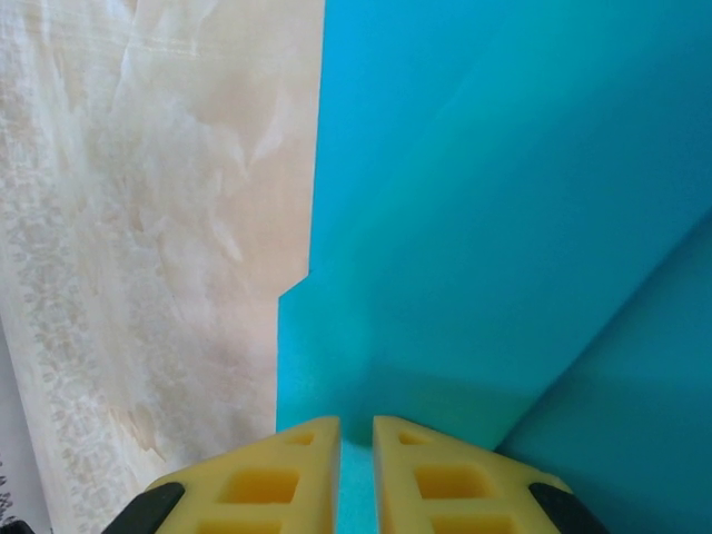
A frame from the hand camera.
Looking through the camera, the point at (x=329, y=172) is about 3.5 inches away.
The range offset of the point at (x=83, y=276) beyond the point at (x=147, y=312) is 2.4 inches.
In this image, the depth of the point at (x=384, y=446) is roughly 3.0 inches.
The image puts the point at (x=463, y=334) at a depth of 2.9 inches.
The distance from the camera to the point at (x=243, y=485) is 2.7 inches.
